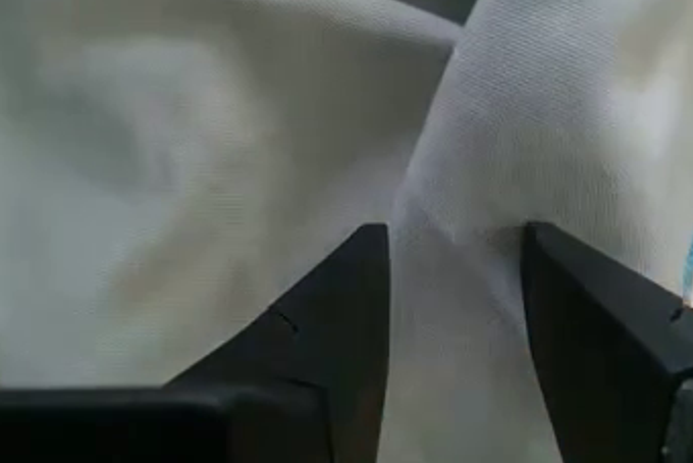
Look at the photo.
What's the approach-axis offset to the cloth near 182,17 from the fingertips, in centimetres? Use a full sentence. The forward offset of the cloth near 182,17 from the gripper's fingertips along the gripper's axis is 2.6 cm.
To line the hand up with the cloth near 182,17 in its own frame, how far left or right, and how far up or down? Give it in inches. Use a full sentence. In the gripper frame, pointing the fingers straight at the cloth near 182,17 calls for a shift of 2.0 in left and 1.3 in up.
